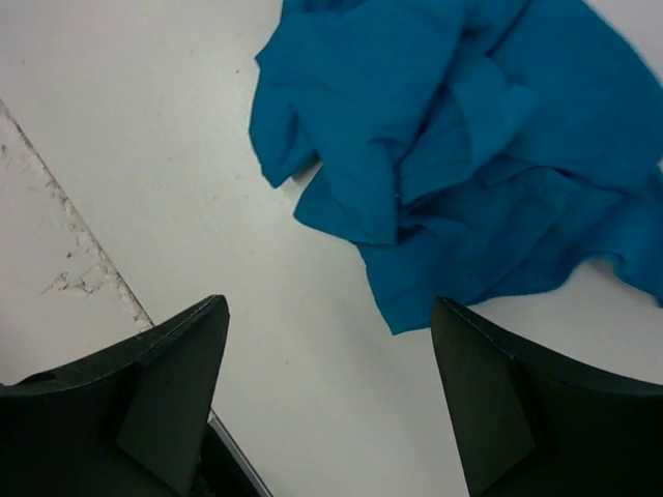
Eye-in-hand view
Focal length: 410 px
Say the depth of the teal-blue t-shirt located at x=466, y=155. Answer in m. About 0.196 metres
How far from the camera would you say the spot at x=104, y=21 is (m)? About 0.312 metres
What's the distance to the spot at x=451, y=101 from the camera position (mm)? About 205 millimetres
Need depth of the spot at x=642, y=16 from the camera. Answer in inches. About 9.4 inches
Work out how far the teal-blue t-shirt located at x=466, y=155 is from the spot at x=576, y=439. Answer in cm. About 15.8 centimetres
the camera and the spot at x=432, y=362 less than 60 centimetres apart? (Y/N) Y
